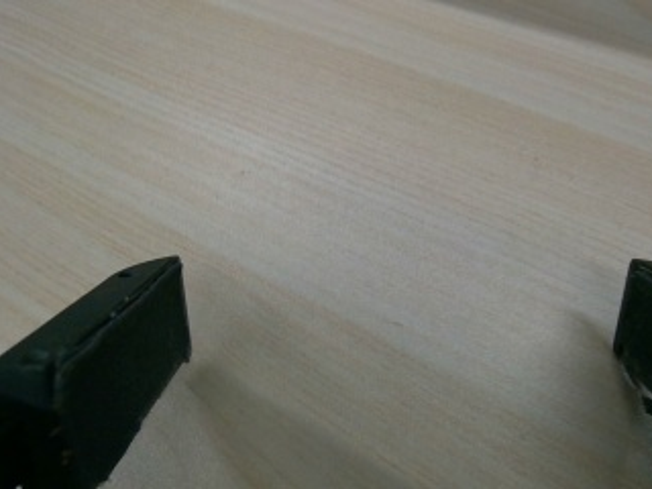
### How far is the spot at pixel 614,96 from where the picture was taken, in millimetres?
Approximately 126 mm.

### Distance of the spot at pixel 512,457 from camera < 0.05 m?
No.

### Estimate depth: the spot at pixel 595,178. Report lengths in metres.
Approximately 0.114 m.

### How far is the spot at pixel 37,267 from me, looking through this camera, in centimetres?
Approximately 12.1 cm.

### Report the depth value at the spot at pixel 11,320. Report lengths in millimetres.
Approximately 115 mm.

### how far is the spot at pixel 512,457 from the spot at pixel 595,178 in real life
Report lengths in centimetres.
Approximately 7.6 cm.

